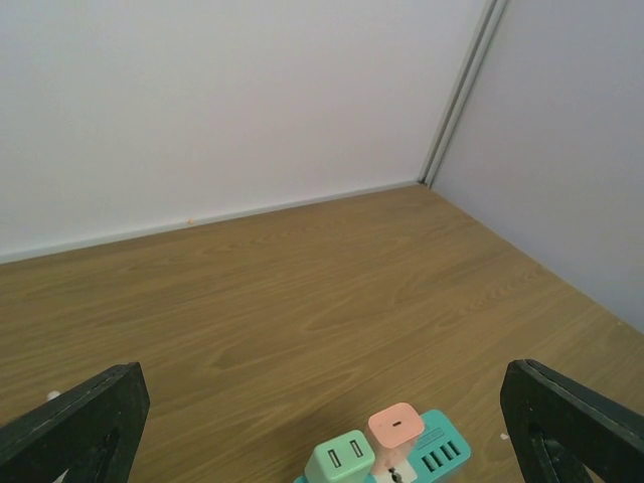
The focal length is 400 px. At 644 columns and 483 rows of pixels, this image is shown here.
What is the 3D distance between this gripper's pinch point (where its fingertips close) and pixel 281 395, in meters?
0.304

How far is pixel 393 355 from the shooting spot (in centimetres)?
44.5

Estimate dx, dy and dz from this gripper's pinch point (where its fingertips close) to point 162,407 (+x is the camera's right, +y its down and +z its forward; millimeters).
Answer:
(-139, 107, 248)

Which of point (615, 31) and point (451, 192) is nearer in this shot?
point (615, 31)

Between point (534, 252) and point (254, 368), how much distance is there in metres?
0.580

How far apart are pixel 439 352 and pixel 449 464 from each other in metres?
0.154

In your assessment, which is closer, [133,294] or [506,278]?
[133,294]

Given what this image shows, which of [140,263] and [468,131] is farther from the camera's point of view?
[468,131]

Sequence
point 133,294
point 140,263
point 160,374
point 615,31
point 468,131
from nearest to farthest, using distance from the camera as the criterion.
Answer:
1. point 160,374
2. point 133,294
3. point 140,263
4. point 615,31
5. point 468,131

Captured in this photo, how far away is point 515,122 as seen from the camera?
708mm

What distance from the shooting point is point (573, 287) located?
25.19 inches

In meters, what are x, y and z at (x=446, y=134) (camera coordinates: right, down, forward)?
(0.261, -0.231, 0.817)

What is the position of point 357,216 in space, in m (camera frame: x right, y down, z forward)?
(0.063, -0.049, 0.673)

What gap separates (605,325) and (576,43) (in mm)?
432

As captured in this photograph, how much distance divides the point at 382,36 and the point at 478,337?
17.74 inches

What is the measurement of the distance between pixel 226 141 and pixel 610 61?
0.572 meters

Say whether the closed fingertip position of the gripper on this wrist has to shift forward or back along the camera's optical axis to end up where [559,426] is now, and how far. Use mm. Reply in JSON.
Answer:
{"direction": "back", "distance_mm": 23}

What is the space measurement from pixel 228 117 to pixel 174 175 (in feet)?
0.347

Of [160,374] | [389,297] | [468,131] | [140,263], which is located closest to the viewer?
[160,374]

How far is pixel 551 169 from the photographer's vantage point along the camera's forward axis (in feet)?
2.213

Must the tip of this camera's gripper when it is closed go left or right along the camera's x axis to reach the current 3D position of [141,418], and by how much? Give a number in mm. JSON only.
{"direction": "left", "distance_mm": 44}

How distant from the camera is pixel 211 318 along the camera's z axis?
1.422ft

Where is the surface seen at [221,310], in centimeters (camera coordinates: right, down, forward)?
(-11.1, 7.3, 44.6)

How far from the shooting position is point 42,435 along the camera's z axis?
0.062 meters

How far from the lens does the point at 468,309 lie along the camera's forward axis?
539 mm

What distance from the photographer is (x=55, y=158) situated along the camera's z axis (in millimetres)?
426

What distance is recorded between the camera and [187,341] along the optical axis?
15.87 inches
